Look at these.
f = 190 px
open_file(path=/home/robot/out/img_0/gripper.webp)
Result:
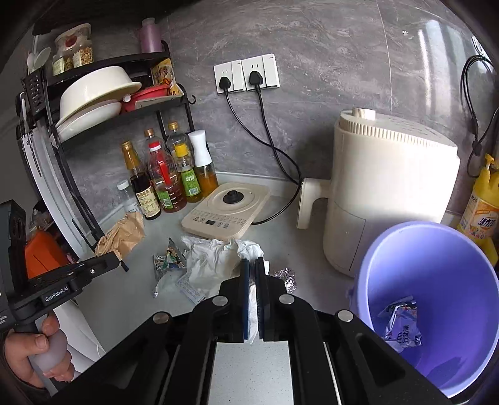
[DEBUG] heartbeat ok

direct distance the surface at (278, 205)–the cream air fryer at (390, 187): 13.6 inches
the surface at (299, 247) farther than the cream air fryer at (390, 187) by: 8.0 inches
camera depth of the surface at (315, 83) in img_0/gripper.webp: 13.3 inches
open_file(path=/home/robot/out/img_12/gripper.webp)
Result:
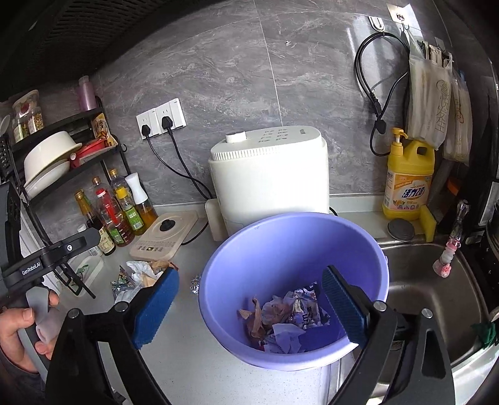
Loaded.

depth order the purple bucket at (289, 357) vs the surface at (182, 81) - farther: The surface at (182, 81)
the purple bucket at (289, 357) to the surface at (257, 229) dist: 6.9 inches
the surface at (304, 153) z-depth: 9.7 inches
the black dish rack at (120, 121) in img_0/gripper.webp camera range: 13.0 inches
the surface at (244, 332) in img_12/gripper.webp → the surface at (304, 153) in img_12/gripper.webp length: 10.3 inches
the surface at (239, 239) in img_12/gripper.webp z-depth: 9.9 inches
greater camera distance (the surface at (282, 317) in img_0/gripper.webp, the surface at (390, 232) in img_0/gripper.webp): The surface at (390, 232) in img_0/gripper.webp
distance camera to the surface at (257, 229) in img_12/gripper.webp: 10.2 inches
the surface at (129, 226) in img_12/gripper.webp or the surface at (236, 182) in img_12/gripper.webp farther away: The surface at (129, 226) in img_12/gripper.webp
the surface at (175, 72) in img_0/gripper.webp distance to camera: 18.1 inches
